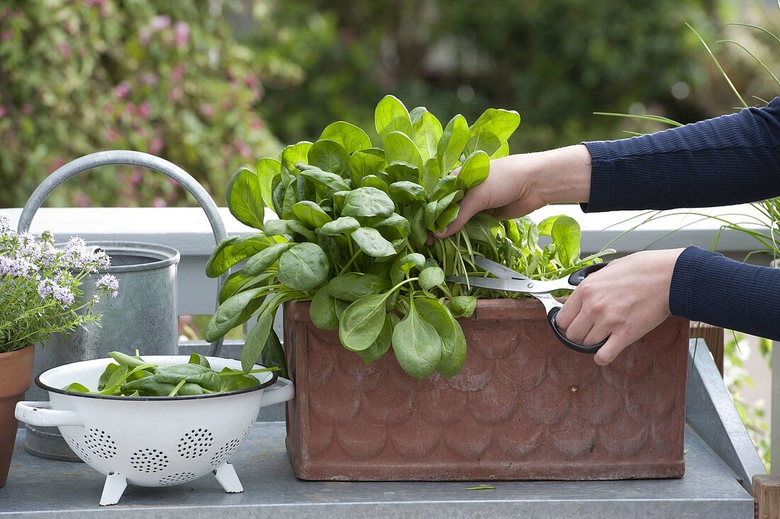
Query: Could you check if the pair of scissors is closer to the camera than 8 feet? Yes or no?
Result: yes
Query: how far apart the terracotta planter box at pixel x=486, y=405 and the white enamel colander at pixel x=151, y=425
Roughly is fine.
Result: 1 foot
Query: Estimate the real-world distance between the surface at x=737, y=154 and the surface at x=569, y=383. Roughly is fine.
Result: 1 foot
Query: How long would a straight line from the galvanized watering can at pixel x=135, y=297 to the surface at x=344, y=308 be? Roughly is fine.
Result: 1 foot
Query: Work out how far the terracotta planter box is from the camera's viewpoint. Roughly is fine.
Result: 5 feet
